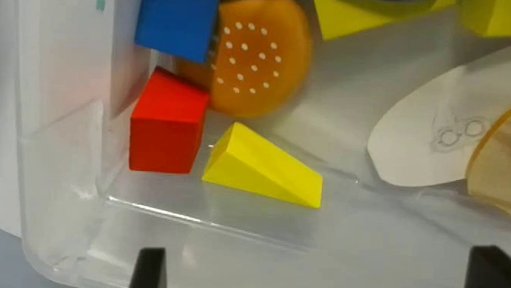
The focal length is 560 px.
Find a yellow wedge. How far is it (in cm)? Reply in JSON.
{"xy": [261, 167], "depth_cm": 29.9}
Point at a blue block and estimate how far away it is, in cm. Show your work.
Position in the image: (178, 21)
Endpoints: (139, 12), (213, 31)
Size in the image = sqrt((213 - 139)**2 + (31 - 12)**2) = 76 px
Actual size ~ 3.7 cm
Depth = focal length * actual size / size in the image = 560 * 3.7 / 76 = 27.3 cm
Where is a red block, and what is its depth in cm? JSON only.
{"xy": [166, 123], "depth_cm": 27.1}
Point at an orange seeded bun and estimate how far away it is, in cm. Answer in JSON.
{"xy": [261, 62], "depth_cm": 27.3}
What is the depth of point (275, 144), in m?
0.328
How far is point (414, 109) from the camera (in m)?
0.298
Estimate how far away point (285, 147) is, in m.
0.327
